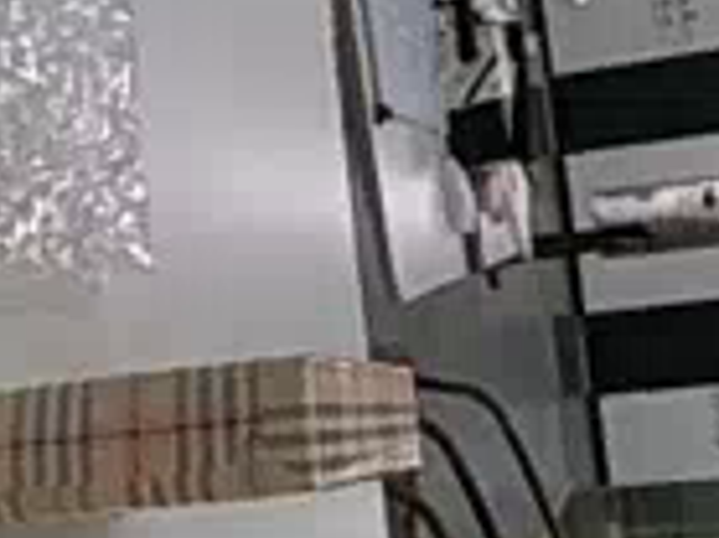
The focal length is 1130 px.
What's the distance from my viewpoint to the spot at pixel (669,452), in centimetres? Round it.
948 cm
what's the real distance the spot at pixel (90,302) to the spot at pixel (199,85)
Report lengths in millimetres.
145 mm
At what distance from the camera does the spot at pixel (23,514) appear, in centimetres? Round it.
27 cm
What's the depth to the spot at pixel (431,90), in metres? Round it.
1.49 m
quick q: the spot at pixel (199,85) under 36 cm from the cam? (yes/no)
no
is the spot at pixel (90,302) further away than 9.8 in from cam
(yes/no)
yes
